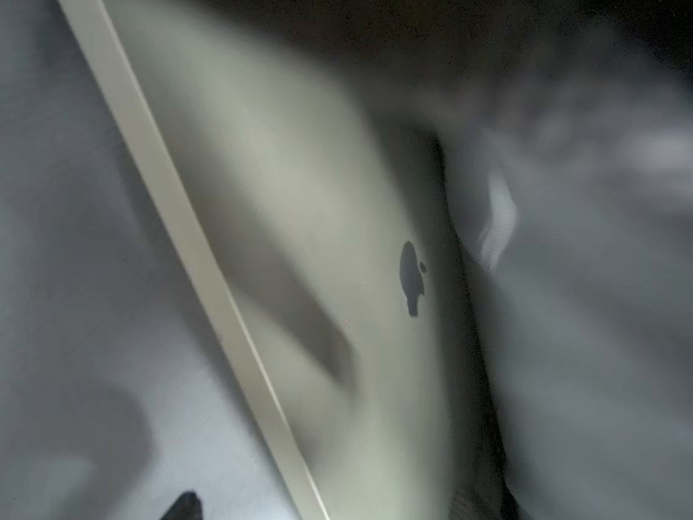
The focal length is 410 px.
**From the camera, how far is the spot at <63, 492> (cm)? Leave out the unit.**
9.8

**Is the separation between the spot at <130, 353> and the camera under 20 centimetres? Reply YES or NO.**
YES.

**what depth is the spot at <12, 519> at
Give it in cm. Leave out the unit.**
9.0

